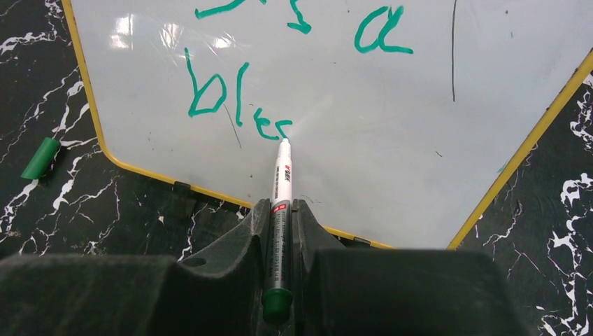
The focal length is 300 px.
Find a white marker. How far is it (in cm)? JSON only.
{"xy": [277, 293], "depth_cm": 9.4}
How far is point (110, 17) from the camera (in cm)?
18.9
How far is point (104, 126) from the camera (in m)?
0.24
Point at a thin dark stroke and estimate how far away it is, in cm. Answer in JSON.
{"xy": [223, 104], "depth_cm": 20.4}
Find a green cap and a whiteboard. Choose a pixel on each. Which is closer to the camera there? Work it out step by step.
Green cap: pixel (38, 164), depth: about 27.6 cm
Whiteboard: pixel (343, 73), depth: about 17.2 cm
Depths: 17.2 < 27.6
Closer to the camera: whiteboard
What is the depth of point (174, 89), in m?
0.21
